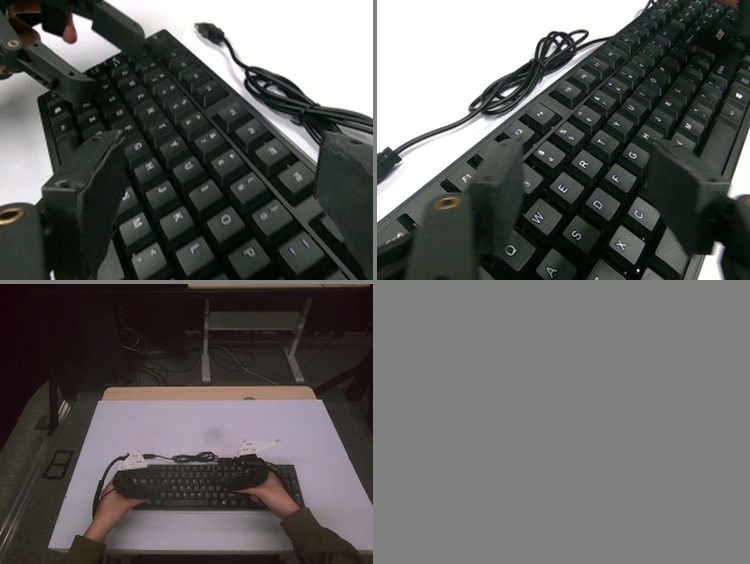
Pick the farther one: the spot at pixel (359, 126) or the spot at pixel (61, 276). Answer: The spot at pixel (359, 126).
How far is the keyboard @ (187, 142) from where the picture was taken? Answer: 190mm.
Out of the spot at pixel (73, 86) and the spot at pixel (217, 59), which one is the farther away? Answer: The spot at pixel (217, 59).
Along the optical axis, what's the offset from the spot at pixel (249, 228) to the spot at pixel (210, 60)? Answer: 120mm.
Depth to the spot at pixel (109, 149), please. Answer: 85mm.
